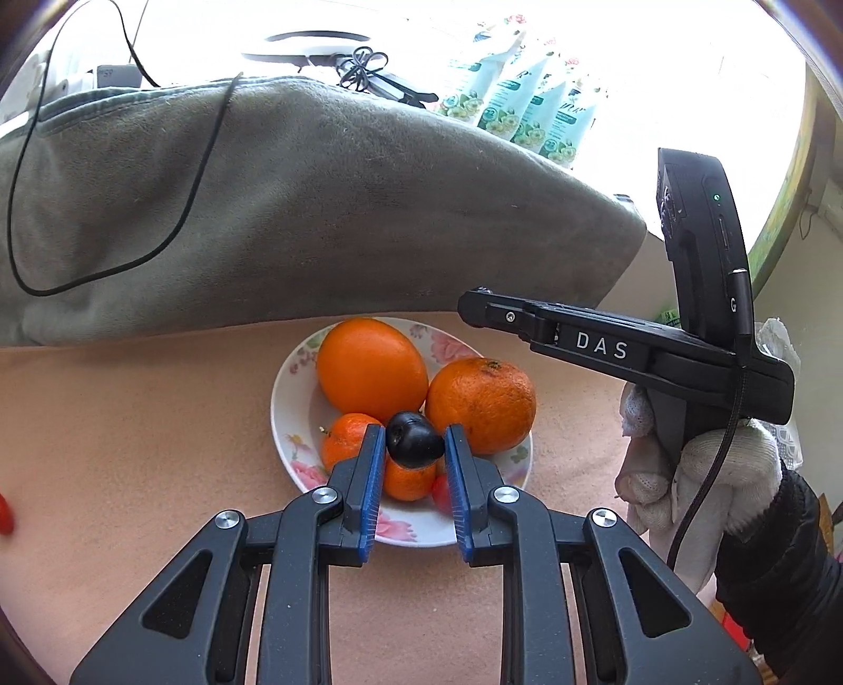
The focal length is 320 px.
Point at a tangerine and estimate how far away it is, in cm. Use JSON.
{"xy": [487, 395], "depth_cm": 18.0}
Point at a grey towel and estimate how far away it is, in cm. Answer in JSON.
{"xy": [335, 201], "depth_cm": 18.1}
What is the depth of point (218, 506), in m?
0.145
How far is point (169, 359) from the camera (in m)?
0.192
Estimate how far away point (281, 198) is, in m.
0.164
